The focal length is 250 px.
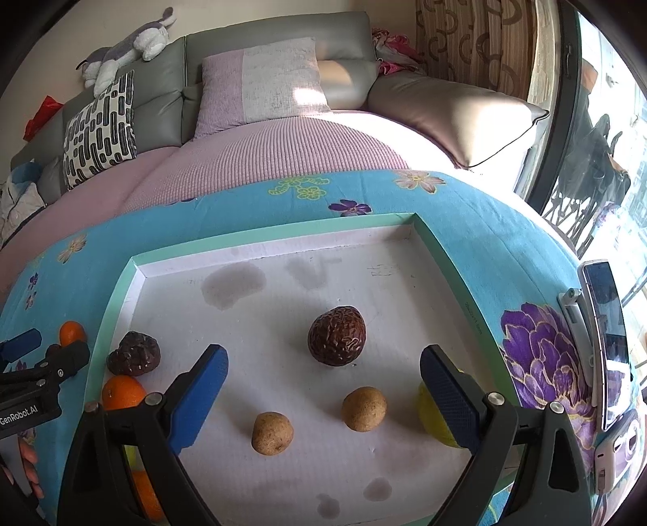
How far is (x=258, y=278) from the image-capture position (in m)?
0.212

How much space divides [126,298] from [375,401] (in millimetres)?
234

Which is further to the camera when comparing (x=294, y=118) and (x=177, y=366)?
(x=294, y=118)

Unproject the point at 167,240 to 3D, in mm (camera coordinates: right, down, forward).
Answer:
(-192, -46, 262)

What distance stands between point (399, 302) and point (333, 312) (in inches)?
2.50

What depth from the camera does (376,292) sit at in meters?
0.197

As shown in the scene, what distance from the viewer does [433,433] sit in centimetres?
10.9

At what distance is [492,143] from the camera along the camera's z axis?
1.190ft

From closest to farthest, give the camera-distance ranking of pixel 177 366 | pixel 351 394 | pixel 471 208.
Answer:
pixel 351 394, pixel 177 366, pixel 471 208

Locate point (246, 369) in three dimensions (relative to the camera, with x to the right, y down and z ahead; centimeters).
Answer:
(-5.3, 6.3, 15.8)

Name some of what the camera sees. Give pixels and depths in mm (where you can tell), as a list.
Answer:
- tray (282,237): 219 mm
- phone (607,344)
- yellow-green fruit (432,416): 107 mm
- dark round fruit (336,336): 143 mm

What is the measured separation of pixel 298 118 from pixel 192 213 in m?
0.447

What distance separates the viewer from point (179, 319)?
0.185m

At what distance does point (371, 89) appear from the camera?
715 millimetres

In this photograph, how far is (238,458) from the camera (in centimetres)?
11.7

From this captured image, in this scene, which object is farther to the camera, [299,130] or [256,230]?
[299,130]

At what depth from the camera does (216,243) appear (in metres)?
0.213

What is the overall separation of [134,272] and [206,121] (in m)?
0.596
